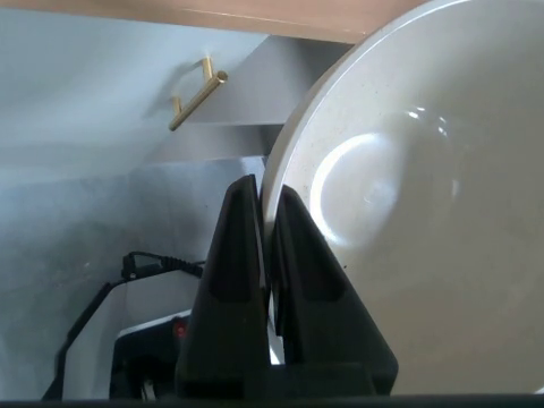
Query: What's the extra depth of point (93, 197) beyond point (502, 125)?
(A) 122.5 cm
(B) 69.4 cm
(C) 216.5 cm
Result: B
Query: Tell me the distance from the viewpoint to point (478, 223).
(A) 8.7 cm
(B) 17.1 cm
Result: B
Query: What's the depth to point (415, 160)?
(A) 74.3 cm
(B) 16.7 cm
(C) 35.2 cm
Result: B
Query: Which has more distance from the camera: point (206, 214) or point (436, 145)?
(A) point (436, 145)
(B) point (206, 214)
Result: B
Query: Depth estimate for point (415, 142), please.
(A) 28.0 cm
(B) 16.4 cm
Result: B
